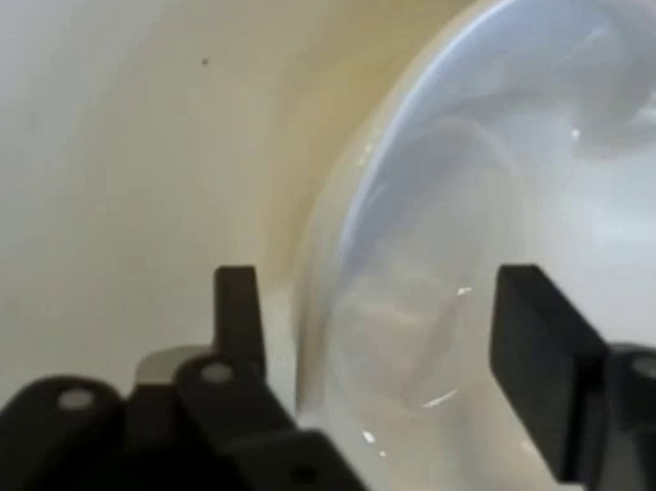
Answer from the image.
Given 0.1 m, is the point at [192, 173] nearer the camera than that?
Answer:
no
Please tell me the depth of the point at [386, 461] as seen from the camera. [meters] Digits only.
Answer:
0.204
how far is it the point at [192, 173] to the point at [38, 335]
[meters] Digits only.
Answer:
0.040
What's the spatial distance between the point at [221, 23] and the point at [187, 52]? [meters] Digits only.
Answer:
0.009
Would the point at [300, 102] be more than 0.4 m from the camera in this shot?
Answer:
no
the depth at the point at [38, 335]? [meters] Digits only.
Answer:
0.153
